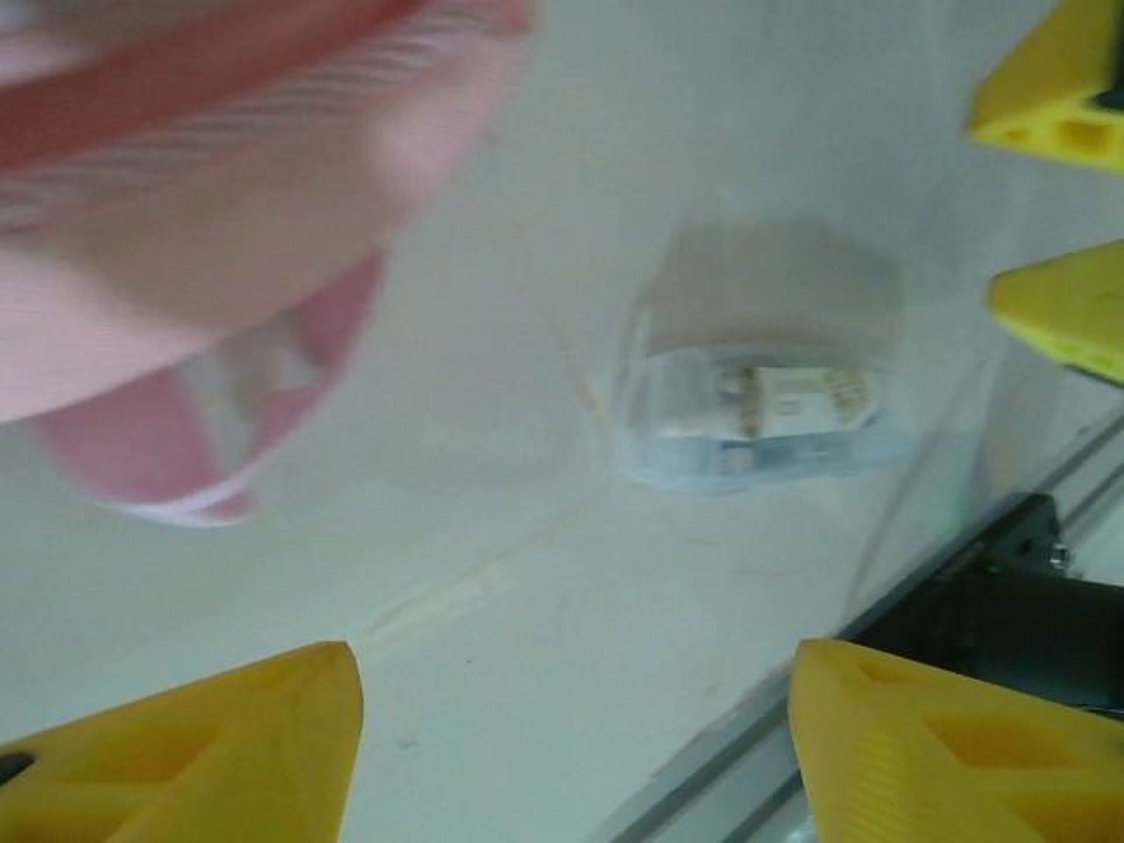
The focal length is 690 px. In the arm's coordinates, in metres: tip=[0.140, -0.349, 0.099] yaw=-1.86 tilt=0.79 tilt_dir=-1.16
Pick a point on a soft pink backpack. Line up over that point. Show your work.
Soft pink backpack: at (216, 162)
Going straight down, the gripper lands at: (357, 583)
Offset right in the picture ≈ -0.042 m
Offset up in the picture ≈ 0.068 m
Picture right, in the arm's axes = (cos(yaw), sin(yaw)) = (cos(-1.86), sin(-1.86)) = (-0.285, -0.958)
Picture up, in the arm's axes = (-sin(yaw), cos(yaw)) = (0.958, -0.285)
Move = offset right × picture right + offset up × picture up = -0.042 × (-0.285, -0.958) + 0.068 × (0.958, -0.285) = (0.077, 0.021) m
Target = tip + move = (0.140, -0.349) + (0.077, 0.021) = (0.217, -0.328) m
Length of the move = √(0.077² + 0.021²) = 0.080 m
Lined up to begin with (within 0.02 m)? 0.080 ≥ 0.02, so no
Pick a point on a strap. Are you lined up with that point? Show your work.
Strap: at (134, 443)
Going straight down, the gripper lands at: (357, 583)
Offset right in the picture ≈ -0.045 m
Offset up in the picture ≈ 0.033 m
Picture right, in the arm's axes = (cos(yaw), sin(yaw)) = (cos(-1.86), sin(-1.86)) = (-0.285, -0.958)
Picture up, in the arm's axes = (-sin(yaw), cos(yaw)) = (0.958, -0.285)
Move = offset right × picture right + offset up × picture up = -0.045 × (-0.285, -0.958) + 0.033 × (0.958, -0.285) = (0.044, 0.034) m
Target = tip + move = (0.140, -0.349) + (0.044, 0.034) = (0.184, -0.315) m
Length of the move = √(0.044² + 0.034²) = 0.056 m
Lined up (within 0.02 m)? 0.056 ≥ 0.02, so no
